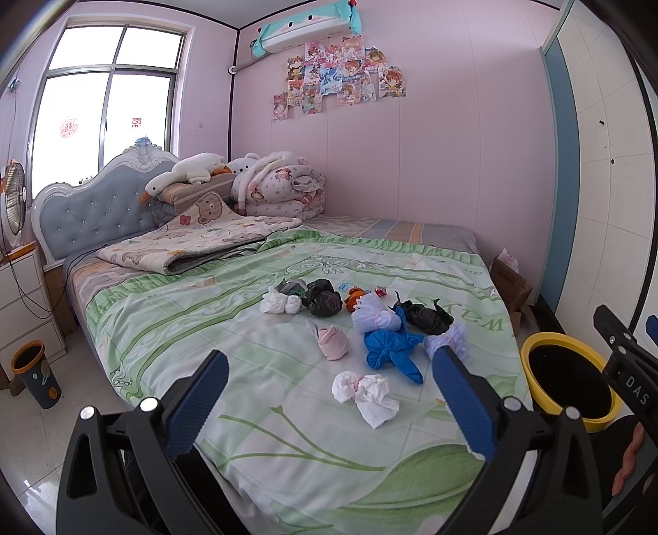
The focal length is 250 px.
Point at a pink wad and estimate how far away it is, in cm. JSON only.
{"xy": [332, 341], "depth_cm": 34.8}
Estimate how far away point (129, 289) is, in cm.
55.9
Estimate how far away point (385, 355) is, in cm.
32.9
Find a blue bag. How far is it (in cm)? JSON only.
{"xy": [389, 350], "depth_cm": 33.5}
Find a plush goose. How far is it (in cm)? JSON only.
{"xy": [185, 177], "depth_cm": 153.2}
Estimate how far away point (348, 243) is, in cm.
108.7
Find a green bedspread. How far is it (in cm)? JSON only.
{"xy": [255, 370], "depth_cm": 31.9}
